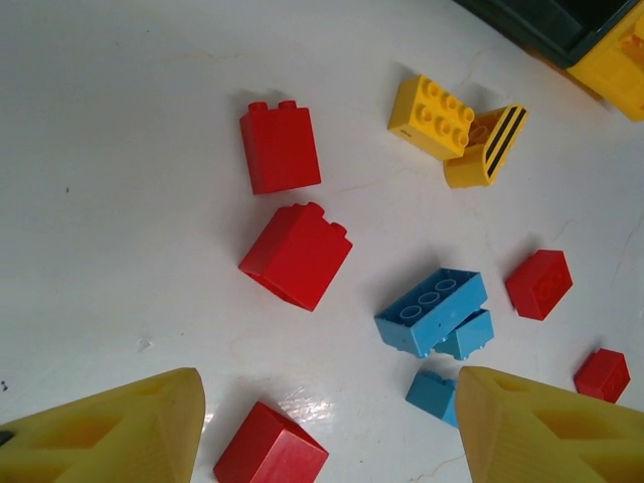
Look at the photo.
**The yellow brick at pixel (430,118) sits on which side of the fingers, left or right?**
right

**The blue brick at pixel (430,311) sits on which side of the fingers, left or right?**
right

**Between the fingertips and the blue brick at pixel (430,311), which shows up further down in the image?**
the fingertips

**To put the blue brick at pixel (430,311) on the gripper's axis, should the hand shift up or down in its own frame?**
down

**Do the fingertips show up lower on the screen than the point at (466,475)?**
no

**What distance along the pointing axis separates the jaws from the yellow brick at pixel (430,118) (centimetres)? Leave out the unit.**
16.6

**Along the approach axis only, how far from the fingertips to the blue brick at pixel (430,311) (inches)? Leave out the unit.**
4.5

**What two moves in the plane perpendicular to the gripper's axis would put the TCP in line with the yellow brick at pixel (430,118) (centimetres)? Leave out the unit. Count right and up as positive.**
[5.9, 3.7]

